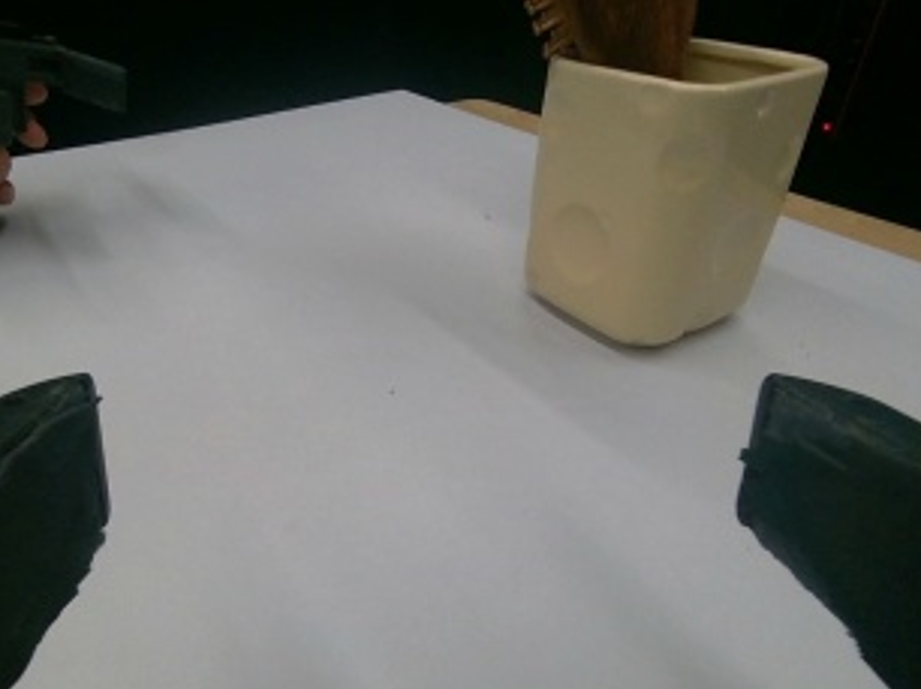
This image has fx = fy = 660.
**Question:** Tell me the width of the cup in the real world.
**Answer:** 9.7 centimeters

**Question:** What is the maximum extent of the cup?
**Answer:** 13.6 centimeters

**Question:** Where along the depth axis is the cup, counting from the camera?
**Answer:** 22.8 centimeters

